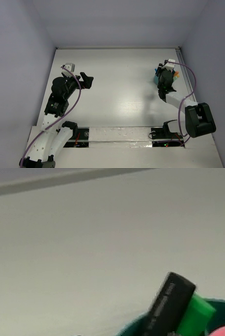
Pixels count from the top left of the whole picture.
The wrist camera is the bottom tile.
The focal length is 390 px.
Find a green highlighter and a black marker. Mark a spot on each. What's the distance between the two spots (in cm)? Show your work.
Green highlighter: at (195, 319), depth ~ 24.4 cm
Black marker: at (166, 313), depth ~ 24.3 cm
Difference across the image ~ 1.9 cm
Depth difference = 24.4 - 24.3 = 0.1 cm
Straight-line distance = sqrt(difference across the image**2 + depth difference**2) = sqrt(1.9**2 + 0.1**2) = 1.9 cm
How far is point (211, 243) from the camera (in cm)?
42.9
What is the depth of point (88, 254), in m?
0.414
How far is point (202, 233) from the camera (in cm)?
43.7
